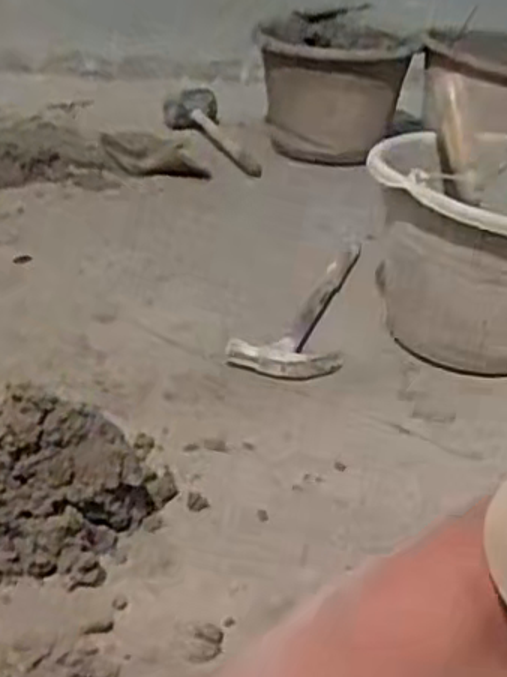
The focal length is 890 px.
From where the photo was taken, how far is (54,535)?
2.226 feet

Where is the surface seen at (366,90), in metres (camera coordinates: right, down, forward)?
(0.186, -0.402, 1.501)

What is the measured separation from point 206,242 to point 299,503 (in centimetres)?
53.9

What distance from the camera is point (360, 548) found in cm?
75.0

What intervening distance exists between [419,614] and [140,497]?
46.6 cm

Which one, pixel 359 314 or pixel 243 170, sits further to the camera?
pixel 243 170

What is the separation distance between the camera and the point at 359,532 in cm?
76.5

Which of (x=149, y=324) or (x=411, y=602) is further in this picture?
(x=149, y=324)

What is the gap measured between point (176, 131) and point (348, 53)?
35.9 cm

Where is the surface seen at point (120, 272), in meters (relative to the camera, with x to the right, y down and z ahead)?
(-0.177, -0.086, 1.208)

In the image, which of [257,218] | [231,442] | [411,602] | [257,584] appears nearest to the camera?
[411,602]

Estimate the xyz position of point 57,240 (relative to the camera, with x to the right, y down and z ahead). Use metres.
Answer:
(-0.268, -0.132, 1.251)

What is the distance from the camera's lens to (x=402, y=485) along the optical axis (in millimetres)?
817

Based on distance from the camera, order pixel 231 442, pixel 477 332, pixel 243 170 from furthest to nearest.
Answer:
pixel 243 170 → pixel 477 332 → pixel 231 442

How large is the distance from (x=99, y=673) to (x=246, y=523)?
202mm

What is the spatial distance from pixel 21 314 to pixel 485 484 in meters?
0.582

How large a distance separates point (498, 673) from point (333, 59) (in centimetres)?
130.3

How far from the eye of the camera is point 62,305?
3.626 feet

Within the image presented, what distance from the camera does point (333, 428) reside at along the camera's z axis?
2.896ft

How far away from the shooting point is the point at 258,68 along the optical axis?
200.1 centimetres

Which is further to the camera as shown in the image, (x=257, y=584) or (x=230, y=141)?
(x=230, y=141)

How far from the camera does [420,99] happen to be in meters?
1.576

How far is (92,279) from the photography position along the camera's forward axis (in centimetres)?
118.0
